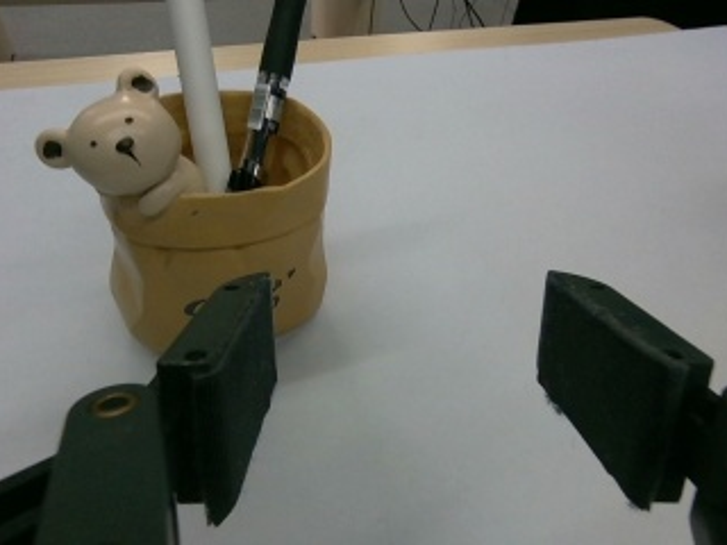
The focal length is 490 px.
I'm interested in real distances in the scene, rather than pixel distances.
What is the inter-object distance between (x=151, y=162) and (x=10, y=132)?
23.0cm

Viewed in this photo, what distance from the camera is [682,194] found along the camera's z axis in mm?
314

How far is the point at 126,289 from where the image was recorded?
0.175m

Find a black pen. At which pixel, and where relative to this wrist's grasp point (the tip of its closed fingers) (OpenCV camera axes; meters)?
(266, 96), offset (-0.045, -0.069, 0.062)

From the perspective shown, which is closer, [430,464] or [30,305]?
[430,464]

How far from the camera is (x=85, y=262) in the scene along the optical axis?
0.224 m

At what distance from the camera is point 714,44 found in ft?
1.720

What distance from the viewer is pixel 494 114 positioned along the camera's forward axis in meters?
0.363

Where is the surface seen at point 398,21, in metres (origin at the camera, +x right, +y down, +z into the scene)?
(0.148, -1.051, 2.048)

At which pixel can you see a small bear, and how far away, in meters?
[121,141], 0.121 meters

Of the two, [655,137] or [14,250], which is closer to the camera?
[14,250]

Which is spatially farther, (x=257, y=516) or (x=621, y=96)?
(x=621, y=96)

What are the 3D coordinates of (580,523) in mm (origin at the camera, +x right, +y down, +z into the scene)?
(72, 84, 162)

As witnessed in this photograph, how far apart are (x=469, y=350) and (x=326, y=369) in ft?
0.201

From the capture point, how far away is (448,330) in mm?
216

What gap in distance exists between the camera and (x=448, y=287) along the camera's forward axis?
0.771ft

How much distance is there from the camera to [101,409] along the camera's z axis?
0.218 ft

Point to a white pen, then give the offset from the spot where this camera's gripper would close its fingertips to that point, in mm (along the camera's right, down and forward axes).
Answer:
(198,91), offset (-68, -69, 58)

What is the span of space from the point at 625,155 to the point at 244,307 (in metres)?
0.338

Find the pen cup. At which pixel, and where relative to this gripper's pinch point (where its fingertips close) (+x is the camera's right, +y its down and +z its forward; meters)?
(228, 244), offset (-0.053, -0.015, 0.041)
